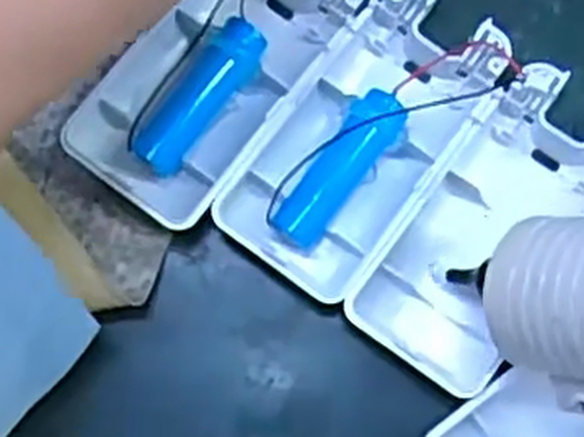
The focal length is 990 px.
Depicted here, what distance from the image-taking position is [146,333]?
11.05 inches

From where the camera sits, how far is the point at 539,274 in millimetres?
226

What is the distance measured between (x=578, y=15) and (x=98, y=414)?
0.183m

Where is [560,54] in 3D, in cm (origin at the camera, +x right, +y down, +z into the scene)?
(8.1, -4.9, 29.5)

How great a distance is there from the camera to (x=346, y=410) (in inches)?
10.97

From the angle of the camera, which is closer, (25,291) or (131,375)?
(25,291)

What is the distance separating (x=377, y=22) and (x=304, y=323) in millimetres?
90

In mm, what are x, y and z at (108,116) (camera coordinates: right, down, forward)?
(-51, -28, 281)

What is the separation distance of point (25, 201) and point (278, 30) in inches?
3.50

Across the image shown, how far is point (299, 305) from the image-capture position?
281mm

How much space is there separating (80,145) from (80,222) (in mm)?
22

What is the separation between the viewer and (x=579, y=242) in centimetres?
22.1

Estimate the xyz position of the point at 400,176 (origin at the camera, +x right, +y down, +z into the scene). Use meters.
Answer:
(0.031, -0.012, 0.286)

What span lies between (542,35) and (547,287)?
104 mm

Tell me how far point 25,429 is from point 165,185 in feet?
0.251

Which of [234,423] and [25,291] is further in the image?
[234,423]

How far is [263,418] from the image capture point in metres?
0.276

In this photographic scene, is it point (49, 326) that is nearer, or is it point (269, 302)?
point (49, 326)

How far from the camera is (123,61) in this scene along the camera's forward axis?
28.3 centimetres

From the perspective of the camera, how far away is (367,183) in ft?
0.942

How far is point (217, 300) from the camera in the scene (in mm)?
282
